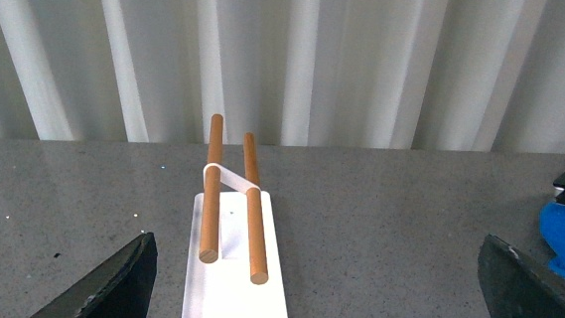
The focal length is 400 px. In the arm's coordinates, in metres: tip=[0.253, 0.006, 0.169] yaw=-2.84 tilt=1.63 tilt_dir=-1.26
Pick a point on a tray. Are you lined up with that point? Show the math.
Tray: pixel (235, 315)
Spot straight below the gripper: below the image
Error right in the image ~ -0.046 m
Error up in the image ~ 0.220 m
Image right, in the arm's axes = (cos(yaw), sin(yaw)) = (cos(-2.84), sin(-2.84)) = (-0.955, -0.297)
Image up, in the arm's axes = (-sin(yaw), cos(yaw)) = (0.297, -0.955)
Move = error right * image right + error up * image up = -0.046 * (-0.955, -0.297) + 0.220 * (0.297, -0.955) = (0.109, -0.196) m
New position = tip + move = (0.253, 0.006) + (0.109, -0.196) = (0.362, -0.190) m
Distance to move = sqrt(0.109**2 + (-0.196)**2) = 0.224 m
Lined up (within 0.02 m)? 0.224 >= 0.02, so no
